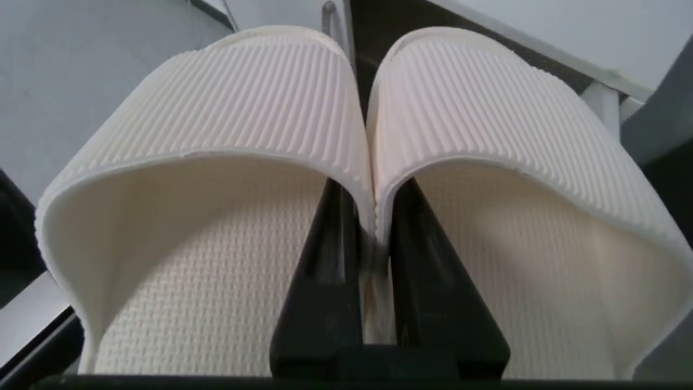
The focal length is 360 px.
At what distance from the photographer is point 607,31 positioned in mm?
296

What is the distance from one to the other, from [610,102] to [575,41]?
0.058m

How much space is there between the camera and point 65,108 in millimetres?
1530

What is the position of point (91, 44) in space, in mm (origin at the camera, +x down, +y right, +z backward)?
(-673, -1146, -1601)

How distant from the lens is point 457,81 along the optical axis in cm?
12.3

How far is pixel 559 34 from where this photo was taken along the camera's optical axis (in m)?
0.298

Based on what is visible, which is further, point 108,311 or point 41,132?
point 41,132

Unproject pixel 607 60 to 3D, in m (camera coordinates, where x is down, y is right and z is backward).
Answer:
(-0.108, 0.211, -0.286)

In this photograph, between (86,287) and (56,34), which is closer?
(86,287)

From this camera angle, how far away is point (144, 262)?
12.2 centimetres

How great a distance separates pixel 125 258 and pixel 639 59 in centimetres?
37.4

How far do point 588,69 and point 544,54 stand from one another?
36mm

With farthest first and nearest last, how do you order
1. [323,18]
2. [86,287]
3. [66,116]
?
[66,116], [323,18], [86,287]

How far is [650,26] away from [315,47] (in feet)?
1.013

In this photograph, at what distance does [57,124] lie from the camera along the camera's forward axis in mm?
1515

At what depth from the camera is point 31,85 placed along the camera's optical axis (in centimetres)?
159.7

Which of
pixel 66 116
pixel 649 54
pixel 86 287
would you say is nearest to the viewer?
pixel 86 287

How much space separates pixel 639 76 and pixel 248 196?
31.6cm

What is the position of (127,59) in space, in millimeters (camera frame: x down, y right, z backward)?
(-587, -950, -1545)

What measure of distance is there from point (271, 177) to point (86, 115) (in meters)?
1.760

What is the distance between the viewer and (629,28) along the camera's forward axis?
295mm

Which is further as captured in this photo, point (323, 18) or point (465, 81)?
point (323, 18)

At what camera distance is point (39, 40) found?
65.67 inches
